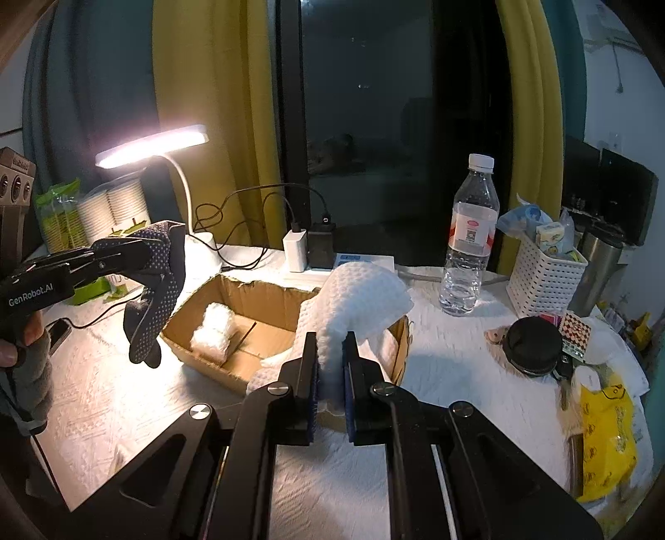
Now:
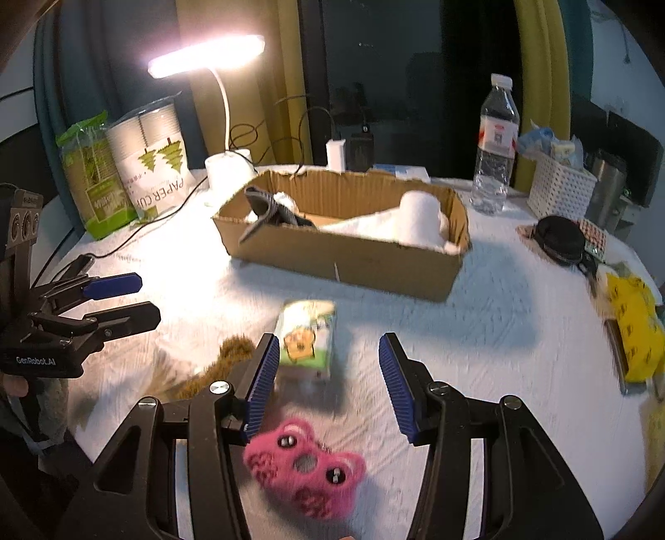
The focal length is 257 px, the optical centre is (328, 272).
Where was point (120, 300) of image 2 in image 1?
[90, 382]
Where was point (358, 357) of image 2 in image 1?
[279, 487]
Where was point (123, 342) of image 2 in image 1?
[93, 427]
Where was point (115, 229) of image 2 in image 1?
[91, 298]
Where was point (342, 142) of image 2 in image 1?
[299, 236]
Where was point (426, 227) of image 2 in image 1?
hidden
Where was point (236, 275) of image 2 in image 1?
[186, 384]
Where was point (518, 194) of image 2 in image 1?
[497, 278]
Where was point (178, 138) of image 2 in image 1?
[143, 218]
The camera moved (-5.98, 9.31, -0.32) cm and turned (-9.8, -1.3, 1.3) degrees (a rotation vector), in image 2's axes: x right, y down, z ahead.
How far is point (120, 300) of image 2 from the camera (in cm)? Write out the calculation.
In image 1: (90, 382)
Lens distortion: too large to triangulate
Estimated depth ≈ 25.9 cm
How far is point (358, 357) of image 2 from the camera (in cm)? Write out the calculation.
In image 1: (279, 487)
Lens distortion: too large to triangulate
Estimated depth ≈ 20.0 cm
